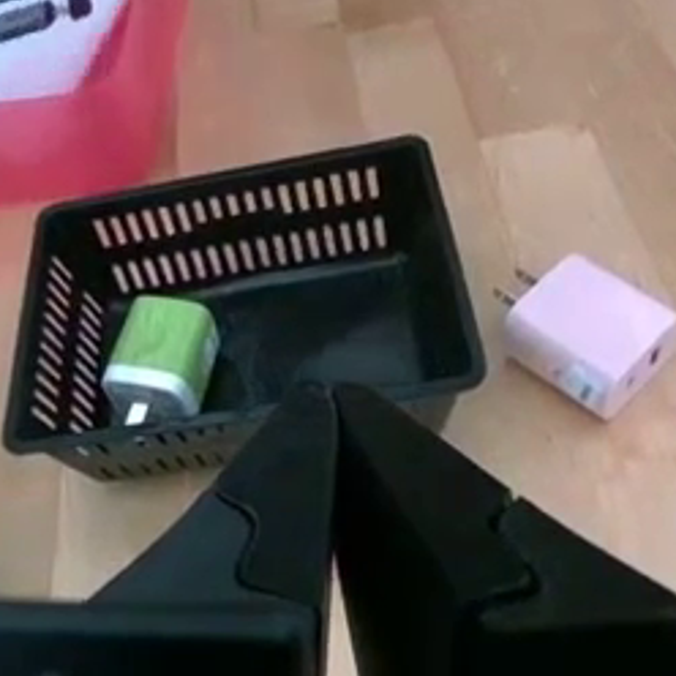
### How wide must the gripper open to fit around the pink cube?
The estimated width of the pink cube is 50mm.

